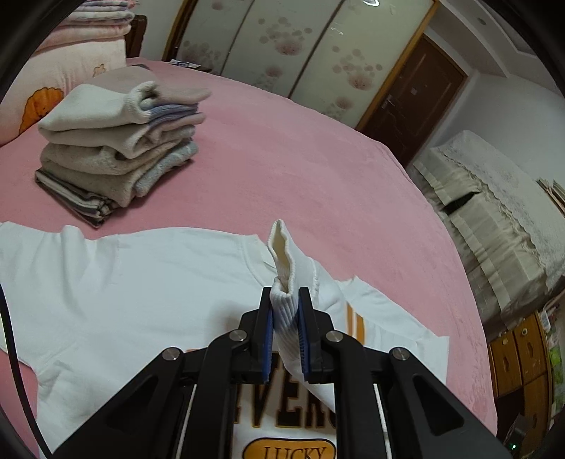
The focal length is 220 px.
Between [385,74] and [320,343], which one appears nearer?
[320,343]

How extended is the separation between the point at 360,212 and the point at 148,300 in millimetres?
454

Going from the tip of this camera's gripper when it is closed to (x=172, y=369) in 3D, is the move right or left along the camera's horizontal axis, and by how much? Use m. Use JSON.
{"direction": "left", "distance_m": 0.036}

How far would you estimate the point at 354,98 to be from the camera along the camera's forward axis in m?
1.626

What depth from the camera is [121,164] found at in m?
0.197

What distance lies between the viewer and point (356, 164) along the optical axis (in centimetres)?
72.1

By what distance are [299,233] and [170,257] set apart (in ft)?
0.664

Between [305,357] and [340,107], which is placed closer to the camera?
[305,357]

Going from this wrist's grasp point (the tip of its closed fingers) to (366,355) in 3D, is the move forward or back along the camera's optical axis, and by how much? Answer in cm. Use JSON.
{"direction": "back", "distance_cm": 6.1}

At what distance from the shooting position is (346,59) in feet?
4.457

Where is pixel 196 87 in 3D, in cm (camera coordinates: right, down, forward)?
(-38.9, -70.0, 75.9)

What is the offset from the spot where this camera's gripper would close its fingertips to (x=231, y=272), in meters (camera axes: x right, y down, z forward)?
(-0.057, 0.002, 0.113)

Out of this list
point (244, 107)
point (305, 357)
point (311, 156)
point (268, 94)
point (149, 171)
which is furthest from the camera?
point (268, 94)

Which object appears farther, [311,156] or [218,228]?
[311,156]

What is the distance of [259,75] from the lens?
1.565 meters

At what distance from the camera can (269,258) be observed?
0.911 feet

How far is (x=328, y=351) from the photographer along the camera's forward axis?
0.237ft

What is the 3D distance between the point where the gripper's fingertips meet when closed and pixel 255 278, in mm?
125

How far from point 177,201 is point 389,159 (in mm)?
1149

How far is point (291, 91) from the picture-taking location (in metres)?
1.654

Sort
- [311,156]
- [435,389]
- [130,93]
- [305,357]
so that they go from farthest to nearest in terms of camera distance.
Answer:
[311,156]
[130,93]
[305,357]
[435,389]

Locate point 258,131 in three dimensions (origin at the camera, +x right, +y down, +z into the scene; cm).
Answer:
(-6.6, -31.9, 58.5)

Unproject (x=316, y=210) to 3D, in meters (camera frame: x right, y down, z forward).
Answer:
(0.068, -0.056, 0.412)

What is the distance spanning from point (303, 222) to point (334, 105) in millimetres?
1869

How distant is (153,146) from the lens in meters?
0.231

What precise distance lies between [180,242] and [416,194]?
0.942 m

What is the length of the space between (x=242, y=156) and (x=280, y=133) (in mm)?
253
